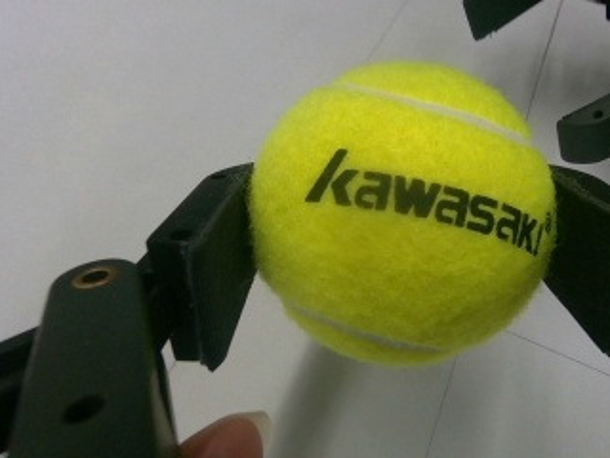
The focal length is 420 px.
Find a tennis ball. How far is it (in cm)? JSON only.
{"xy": [401, 191], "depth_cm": 6.1}
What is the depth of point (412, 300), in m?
0.06
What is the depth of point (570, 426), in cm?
15.0
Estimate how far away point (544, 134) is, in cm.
22.0
